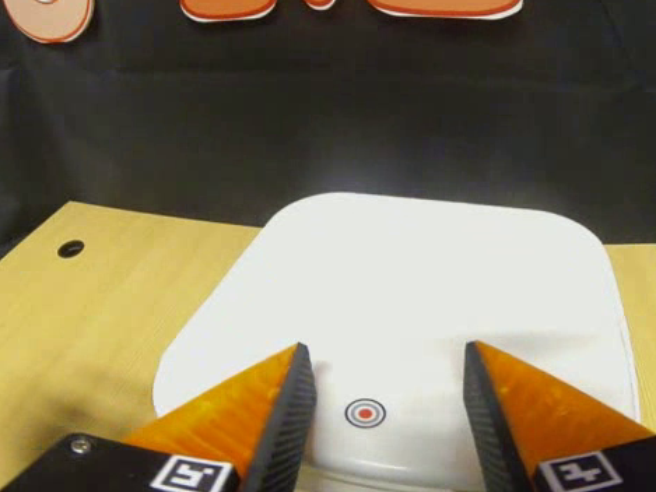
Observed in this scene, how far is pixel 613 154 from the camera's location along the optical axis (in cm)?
41.8

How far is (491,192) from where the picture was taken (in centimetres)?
50.0

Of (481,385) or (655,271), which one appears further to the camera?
(655,271)

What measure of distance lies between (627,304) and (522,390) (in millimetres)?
490

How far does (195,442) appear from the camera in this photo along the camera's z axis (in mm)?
99

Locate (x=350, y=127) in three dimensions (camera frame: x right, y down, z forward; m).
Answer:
(0.023, -0.145, 0.473)

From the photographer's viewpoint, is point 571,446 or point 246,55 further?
point 246,55

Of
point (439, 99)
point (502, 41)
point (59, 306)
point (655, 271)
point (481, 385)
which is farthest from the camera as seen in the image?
point (59, 306)

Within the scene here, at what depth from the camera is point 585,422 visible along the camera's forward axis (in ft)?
0.305

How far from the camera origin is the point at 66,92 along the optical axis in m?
0.545

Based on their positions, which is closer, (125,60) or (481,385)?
(481,385)

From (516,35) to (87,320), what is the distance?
0.689 metres

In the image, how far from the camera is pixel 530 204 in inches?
19.97

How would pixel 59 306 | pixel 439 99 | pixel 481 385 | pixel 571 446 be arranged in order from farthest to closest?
pixel 59 306, pixel 439 99, pixel 481 385, pixel 571 446

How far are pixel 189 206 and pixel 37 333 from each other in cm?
34.9

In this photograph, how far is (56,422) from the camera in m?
0.470

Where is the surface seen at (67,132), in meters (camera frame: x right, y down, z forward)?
(-0.422, -0.180, 0.610)

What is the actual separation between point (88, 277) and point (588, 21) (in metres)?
0.772

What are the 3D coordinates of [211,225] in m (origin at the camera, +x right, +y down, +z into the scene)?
(-0.186, -0.031, 0.702)

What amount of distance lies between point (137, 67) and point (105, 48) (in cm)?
5.8

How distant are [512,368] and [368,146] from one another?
396 millimetres

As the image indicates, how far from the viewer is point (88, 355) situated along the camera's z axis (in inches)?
21.86

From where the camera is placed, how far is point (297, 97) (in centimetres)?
45.7
